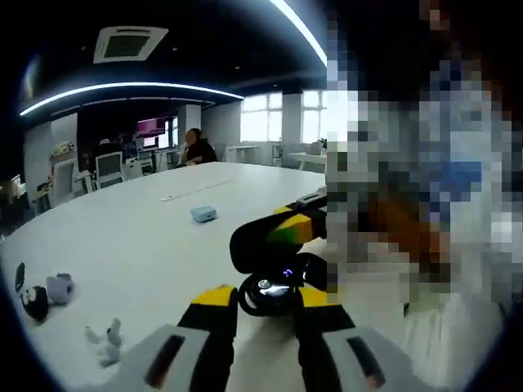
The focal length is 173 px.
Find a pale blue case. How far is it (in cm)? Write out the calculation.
Pixel: (203, 214)
Edge pixels: (193, 217), (216, 210)
Size in the image = sqrt((216 - 193)**2 + (217 - 210)**2) = 24 px
Actual size ~ 5.0 cm
Depth = focal length * actual size / size in the image = 173 * 5.0 / 24 = 36.0 cm
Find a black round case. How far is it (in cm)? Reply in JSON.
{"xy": [270, 292], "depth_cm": 10.2}
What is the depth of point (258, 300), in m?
0.098
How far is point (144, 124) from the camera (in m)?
2.245
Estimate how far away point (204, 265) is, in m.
0.221
